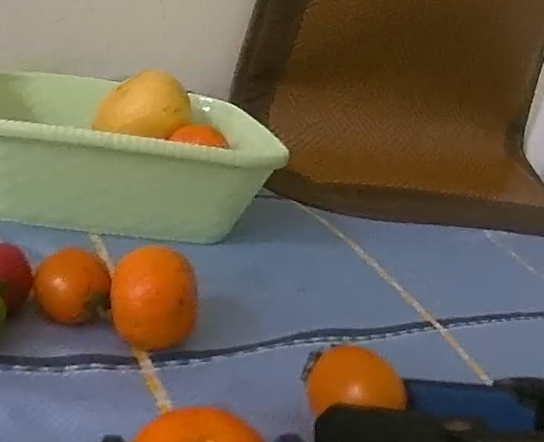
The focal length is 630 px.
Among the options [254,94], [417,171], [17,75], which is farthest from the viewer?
[417,171]

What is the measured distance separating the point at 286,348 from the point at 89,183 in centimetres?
12.0

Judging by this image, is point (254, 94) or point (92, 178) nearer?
point (92, 178)

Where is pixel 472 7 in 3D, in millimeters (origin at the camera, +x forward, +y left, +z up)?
(570, -198, 212)

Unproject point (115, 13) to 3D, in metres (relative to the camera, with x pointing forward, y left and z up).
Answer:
(0.445, 0.114, 0.159)

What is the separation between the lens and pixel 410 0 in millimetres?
530

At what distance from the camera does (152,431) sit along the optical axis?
14.5cm

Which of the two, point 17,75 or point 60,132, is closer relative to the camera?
point 60,132

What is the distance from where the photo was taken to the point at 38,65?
17.11 inches

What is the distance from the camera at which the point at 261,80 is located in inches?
20.08

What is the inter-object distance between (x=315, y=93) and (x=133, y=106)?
20.7cm

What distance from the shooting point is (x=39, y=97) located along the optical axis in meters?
0.410

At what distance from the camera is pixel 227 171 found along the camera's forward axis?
0.297m

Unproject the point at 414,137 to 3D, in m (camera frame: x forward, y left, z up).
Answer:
(0.592, -0.137, 0.082)

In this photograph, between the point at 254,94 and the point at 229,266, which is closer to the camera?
the point at 229,266

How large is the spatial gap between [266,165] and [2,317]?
0.152 metres

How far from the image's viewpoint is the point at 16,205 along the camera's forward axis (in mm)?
286

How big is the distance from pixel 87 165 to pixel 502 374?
0.724 ft

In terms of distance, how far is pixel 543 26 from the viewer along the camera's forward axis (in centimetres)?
63.9

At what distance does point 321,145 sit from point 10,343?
1.217 ft

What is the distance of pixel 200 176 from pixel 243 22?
0.812 ft

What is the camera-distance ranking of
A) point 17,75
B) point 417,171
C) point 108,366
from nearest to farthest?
1. point 108,366
2. point 17,75
3. point 417,171

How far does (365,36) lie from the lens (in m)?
0.528
